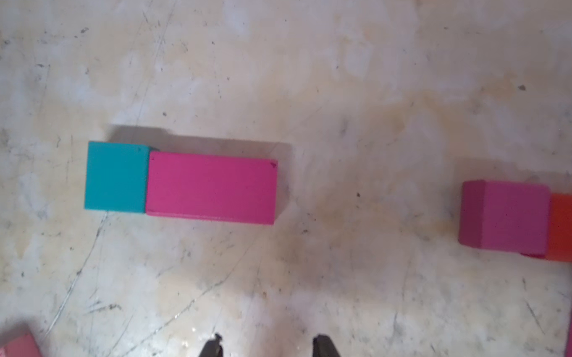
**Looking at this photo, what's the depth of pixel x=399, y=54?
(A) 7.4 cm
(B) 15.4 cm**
(B)

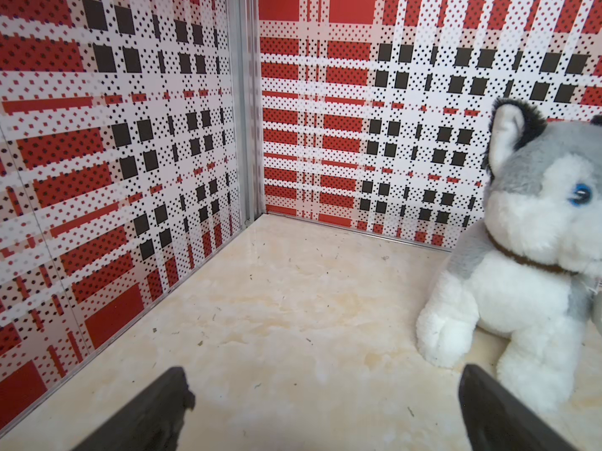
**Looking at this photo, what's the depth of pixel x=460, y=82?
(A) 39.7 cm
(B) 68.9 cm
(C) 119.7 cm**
(A)

